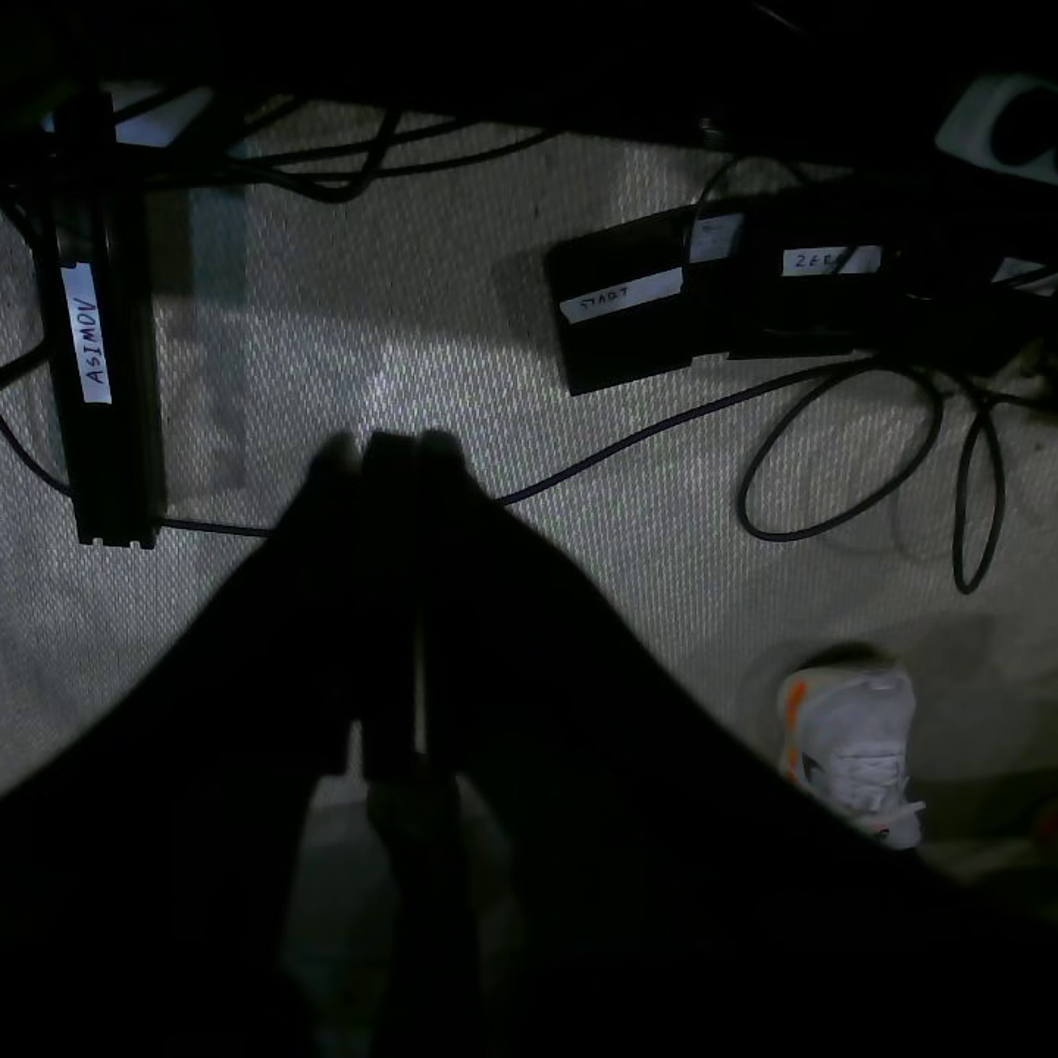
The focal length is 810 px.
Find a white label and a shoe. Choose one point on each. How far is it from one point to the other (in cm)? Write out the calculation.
White label: at (80, 288), depth ≈ 47.2 cm
Shoe: at (844, 703), depth ≈ 75.4 cm
Offset across the image ≈ 66.2 cm
Depth offset = 75.4 - 47.2 = 28.2 cm
Total distance = √(offset across the image² + depth offset²) = √(66.2² + 28.2²) = 72.0 cm
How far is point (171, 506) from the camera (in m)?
0.630
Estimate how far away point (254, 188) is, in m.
0.513
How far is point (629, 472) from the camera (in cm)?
66.0
